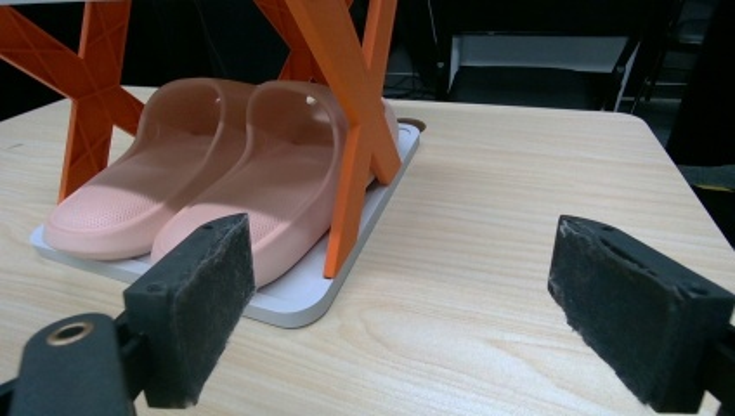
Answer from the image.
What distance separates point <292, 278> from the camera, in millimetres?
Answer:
226 millimetres
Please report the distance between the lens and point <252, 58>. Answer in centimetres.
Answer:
169.2 centimetres
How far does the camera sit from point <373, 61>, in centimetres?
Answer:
22.5 centimetres
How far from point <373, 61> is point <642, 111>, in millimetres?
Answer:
2104 millimetres
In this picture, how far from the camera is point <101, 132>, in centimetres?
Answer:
31.2 centimetres
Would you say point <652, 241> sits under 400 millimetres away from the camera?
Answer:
Yep
